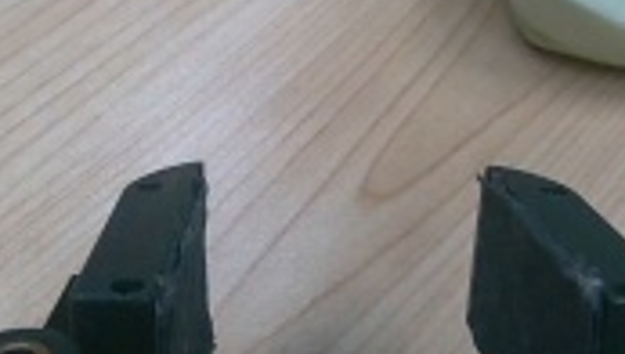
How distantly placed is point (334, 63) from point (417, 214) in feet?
0.129

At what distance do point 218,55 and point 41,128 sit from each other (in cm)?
3.8

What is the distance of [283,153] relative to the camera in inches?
5.80

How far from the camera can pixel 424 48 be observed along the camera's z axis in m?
0.168

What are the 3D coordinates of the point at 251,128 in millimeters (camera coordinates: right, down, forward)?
(-12, -9, 150)

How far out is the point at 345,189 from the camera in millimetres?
143

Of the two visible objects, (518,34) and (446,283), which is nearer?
(446,283)

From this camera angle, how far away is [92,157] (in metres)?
0.142

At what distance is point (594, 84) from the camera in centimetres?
16.6

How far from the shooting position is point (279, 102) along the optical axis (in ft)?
0.507

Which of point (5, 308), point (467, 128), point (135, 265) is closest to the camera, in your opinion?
point (135, 265)

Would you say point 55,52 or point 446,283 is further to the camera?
point 55,52

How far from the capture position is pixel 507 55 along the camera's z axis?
0.169 m

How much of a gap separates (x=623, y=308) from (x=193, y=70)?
10.5cm

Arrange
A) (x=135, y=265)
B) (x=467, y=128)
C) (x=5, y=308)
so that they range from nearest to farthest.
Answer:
(x=135, y=265) < (x=5, y=308) < (x=467, y=128)

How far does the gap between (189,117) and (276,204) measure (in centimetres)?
2.6

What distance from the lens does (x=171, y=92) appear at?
0.503 feet

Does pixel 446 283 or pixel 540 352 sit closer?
pixel 540 352

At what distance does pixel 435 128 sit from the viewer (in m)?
0.154

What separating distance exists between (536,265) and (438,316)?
4.7 centimetres

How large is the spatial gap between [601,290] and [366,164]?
7.6cm

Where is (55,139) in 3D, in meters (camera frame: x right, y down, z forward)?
(-0.048, -0.007, 0.144)

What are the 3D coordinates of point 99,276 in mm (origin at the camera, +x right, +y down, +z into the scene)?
(-21, 10, 76)
